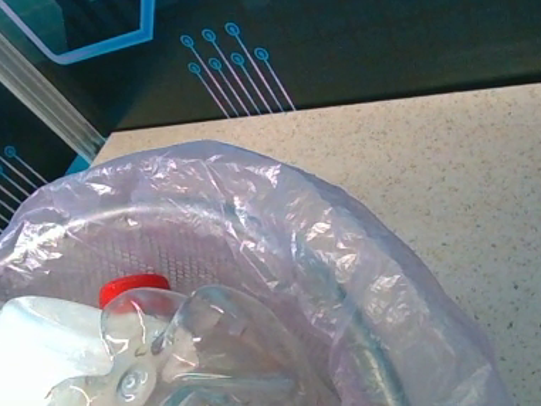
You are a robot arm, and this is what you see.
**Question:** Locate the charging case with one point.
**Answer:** Not in view.

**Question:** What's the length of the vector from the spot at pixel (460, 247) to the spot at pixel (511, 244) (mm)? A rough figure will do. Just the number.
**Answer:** 39

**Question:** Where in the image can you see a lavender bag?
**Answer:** (362, 271)

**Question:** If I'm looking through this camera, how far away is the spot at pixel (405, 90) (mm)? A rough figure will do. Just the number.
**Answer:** 607

